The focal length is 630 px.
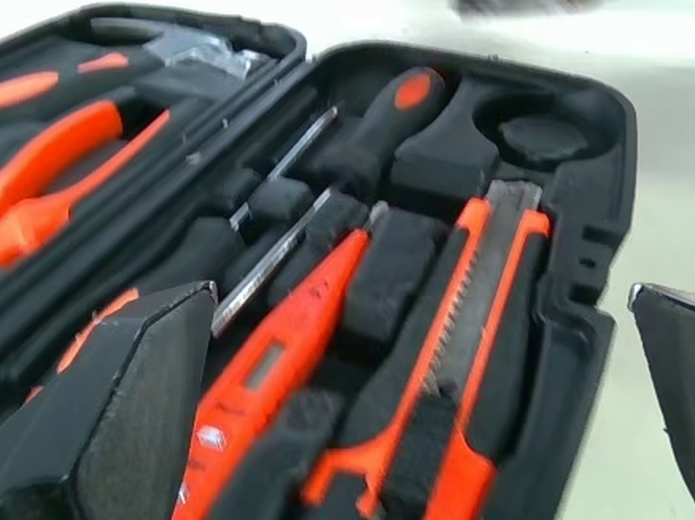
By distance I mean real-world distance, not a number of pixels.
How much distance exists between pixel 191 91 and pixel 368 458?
19.4cm

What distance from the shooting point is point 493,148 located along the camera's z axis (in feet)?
0.777

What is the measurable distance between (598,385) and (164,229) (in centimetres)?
14.2

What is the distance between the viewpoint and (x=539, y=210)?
217 millimetres

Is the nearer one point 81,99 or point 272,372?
point 272,372

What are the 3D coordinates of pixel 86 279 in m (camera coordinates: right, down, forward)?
(-0.077, 0.006, 0.188)

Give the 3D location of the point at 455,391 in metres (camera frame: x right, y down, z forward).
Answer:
(0.027, 0.033, 0.157)

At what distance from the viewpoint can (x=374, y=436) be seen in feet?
0.489

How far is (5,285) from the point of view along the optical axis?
0.602 feet

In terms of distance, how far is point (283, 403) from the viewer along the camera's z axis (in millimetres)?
160

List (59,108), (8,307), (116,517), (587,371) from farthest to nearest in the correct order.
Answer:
1. (59,108)
2. (8,307)
3. (587,371)
4. (116,517)

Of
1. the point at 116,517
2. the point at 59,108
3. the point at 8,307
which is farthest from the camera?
the point at 59,108

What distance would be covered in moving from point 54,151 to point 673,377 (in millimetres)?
229

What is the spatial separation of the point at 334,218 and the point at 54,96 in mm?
149

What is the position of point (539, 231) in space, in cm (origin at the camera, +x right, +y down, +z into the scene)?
(6.3, -0.9, 20.3)

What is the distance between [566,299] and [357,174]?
3.70 inches

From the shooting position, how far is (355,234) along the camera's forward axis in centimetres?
20.6

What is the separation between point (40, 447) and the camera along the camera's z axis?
6.2cm

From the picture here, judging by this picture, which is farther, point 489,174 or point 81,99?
point 81,99

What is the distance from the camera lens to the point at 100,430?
2.52 inches

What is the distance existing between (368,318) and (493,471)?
0.059 metres

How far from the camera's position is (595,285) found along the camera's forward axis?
0.566 feet
